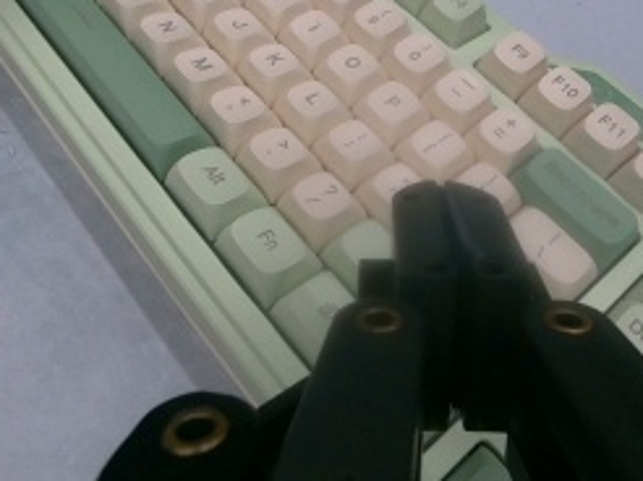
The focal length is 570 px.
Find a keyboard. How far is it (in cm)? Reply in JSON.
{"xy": [262, 64], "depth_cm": 16.9}
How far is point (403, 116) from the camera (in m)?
0.17
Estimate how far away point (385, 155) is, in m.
0.16
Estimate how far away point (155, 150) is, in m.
0.15
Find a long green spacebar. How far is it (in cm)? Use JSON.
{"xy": [160, 129], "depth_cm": 15.1}
